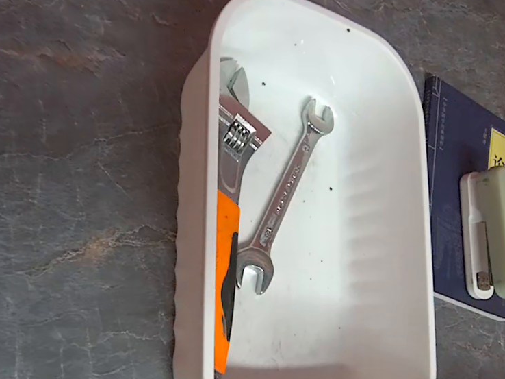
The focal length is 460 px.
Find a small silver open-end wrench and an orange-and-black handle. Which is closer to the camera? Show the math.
Small silver open-end wrench: pixel (317, 117), depth ≈ 34.3 cm
Orange-and-black handle: pixel (230, 214), depth ≈ 28.8 cm
Compare the depths: 28.8 < 34.3
Closer: orange-and-black handle
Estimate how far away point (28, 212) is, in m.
0.243
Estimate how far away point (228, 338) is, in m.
0.275
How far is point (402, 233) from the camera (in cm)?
31.8
